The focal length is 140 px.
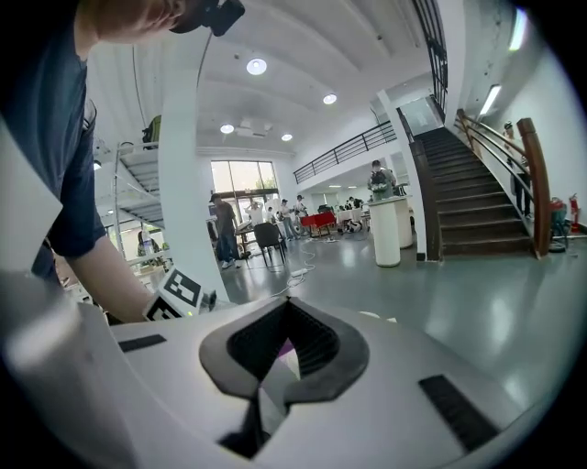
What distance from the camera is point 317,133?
6.079 meters

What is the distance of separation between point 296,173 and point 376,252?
725.6cm

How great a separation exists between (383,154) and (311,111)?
3633mm

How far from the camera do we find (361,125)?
455.1cm

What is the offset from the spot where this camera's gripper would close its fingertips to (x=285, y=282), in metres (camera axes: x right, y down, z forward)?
(-0.068, 0.604, 1.597)

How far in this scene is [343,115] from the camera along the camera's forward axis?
4.904 metres

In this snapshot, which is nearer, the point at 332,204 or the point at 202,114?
the point at 202,114

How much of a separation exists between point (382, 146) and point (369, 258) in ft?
15.590

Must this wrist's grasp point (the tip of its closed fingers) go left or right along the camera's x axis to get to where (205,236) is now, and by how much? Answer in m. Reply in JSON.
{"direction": "left", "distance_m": 0.528}

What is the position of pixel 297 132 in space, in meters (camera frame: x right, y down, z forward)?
(0.306, -4.990, 6.147)

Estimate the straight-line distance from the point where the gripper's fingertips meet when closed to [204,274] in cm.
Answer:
87.3

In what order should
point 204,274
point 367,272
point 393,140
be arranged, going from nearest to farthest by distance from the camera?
point 204,274 < point 367,272 < point 393,140

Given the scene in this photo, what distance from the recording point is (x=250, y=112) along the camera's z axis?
4.447m

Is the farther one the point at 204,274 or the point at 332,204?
the point at 332,204

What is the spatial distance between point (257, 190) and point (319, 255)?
5624 mm

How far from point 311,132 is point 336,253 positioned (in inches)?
265.49

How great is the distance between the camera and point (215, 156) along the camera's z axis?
561.9 cm

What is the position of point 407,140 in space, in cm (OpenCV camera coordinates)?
(124.0, -96.8, 106.5)

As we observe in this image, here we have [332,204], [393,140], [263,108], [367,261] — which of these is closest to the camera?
[367,261]

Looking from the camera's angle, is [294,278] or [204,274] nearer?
[204,274]

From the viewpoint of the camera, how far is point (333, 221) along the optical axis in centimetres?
407.1

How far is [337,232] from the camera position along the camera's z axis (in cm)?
460.8

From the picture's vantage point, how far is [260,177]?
711.9 centimetres

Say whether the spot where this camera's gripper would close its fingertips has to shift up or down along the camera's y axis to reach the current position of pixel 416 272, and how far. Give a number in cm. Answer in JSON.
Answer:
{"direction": "down", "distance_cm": 35.7}

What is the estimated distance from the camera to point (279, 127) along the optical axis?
5655mm

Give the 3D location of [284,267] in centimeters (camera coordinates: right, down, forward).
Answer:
(-11.4, 62.0, 228.3)

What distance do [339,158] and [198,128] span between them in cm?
621.7
